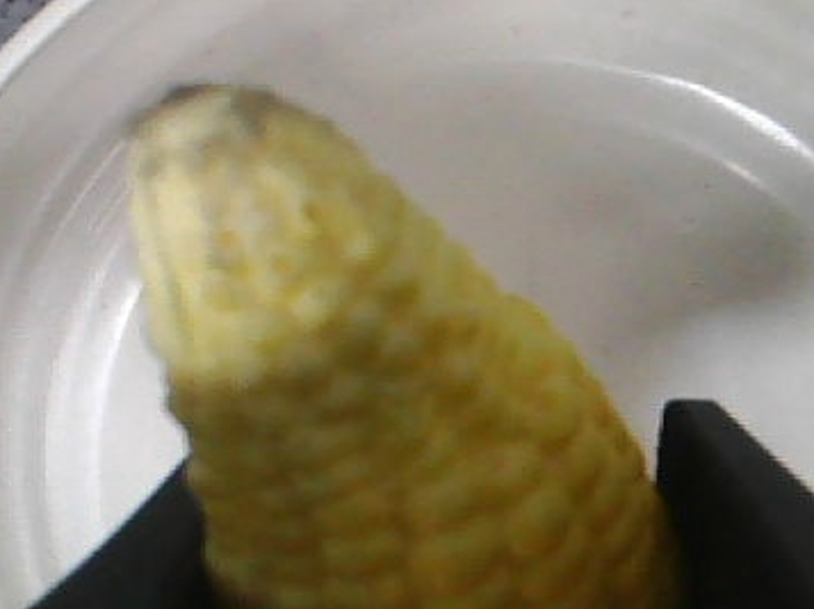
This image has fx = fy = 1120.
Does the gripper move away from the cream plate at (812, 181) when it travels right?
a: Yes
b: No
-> b: No
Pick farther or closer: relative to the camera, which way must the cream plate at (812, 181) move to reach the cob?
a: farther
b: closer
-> b: closer
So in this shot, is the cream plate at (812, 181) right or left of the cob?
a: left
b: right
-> b: right
